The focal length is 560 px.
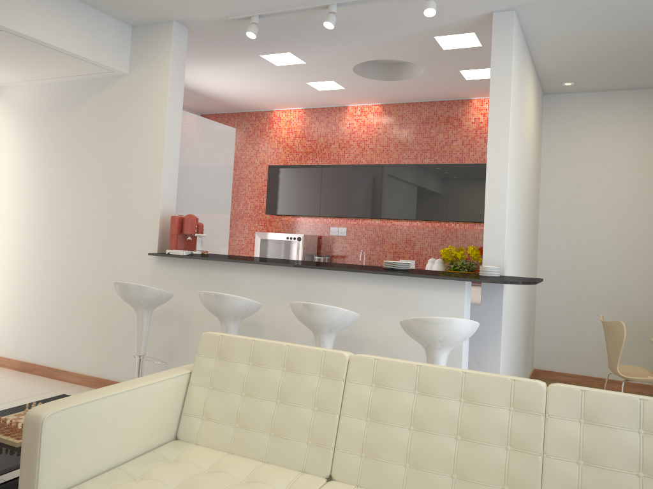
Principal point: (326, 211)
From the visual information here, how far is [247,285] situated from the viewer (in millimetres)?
4300

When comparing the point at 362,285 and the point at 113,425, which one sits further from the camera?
the point at 362,285

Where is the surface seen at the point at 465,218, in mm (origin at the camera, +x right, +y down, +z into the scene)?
(1571, 85, 6363)

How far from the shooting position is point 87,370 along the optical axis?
16.3ft

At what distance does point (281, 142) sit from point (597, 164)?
4010 millimetres

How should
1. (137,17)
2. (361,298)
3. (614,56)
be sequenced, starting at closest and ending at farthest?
(361,298)
(137,17)
(614,56)

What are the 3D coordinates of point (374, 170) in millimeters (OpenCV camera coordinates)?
(587, -491, 6880)

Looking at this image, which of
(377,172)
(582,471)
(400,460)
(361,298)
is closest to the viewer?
(582,471)

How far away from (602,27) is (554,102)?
6.49ft

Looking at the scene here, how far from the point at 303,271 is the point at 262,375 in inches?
63.4

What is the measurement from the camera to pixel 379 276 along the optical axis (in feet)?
12.6

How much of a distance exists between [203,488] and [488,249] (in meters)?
2.73

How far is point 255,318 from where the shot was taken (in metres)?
4.25

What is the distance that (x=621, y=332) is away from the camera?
14.3ft

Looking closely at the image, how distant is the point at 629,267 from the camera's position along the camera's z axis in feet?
19.5

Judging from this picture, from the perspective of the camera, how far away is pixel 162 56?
4.83 meters

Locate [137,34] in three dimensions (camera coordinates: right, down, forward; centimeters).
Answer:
(-167, -156, 497)

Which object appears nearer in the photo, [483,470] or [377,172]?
[483,470]

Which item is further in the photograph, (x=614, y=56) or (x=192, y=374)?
(x=614, y=56)

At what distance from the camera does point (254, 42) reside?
17.2 ft

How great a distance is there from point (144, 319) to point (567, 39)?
13.5ft

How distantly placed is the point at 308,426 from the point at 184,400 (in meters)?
0.66

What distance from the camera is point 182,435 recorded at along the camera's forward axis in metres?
2.58
